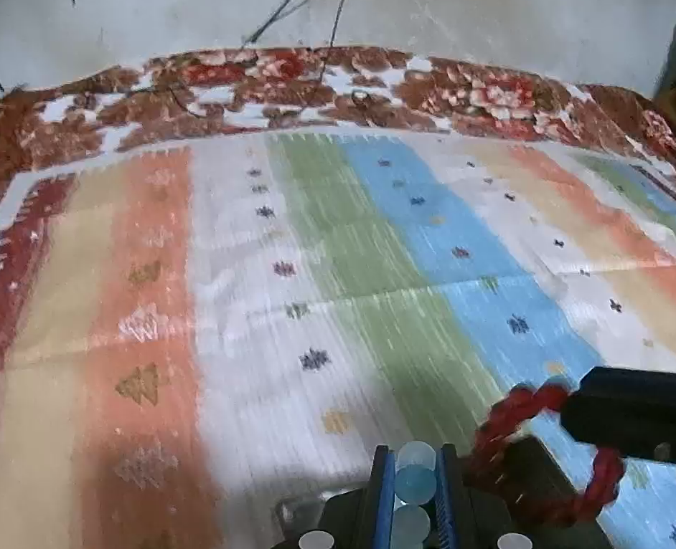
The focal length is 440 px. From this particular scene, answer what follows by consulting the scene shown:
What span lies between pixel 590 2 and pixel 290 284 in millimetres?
1289

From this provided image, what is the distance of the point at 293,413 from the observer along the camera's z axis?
0.935 ft

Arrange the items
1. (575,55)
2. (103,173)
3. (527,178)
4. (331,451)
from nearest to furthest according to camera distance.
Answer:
1. (331,451)
2. (103,173)
3. (527,178)
4. (575,55)

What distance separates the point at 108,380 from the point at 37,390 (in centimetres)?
6.7

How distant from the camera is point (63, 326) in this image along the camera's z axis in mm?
337

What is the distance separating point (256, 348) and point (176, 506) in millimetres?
139

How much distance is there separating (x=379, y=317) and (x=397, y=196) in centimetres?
23.4

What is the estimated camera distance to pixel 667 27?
1035 millimetres

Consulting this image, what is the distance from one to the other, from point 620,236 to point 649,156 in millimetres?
656

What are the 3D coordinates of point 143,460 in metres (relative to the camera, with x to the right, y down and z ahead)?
(-0.128, 0.110, 0.244)

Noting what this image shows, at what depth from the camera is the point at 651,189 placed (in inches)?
30.81

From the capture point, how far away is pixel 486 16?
1.006 metres

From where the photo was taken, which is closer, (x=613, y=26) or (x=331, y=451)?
(x=331, y=451)

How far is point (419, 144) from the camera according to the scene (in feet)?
2.384

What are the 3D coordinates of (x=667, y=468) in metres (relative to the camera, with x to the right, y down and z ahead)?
(0.250, 0.141, 0.243)

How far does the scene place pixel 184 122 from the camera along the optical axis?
0.727 m

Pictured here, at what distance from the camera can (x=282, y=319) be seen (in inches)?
14.13

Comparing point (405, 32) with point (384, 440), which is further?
point (405, 32)

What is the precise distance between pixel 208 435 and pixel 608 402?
237mm

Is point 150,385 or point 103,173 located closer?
point 150,385

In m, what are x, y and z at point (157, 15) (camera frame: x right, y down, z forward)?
(-0.453, -0.635, 0.866)

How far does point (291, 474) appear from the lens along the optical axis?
24.7cm

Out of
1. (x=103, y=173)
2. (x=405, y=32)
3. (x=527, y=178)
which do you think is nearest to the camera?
(x=103, y=173)
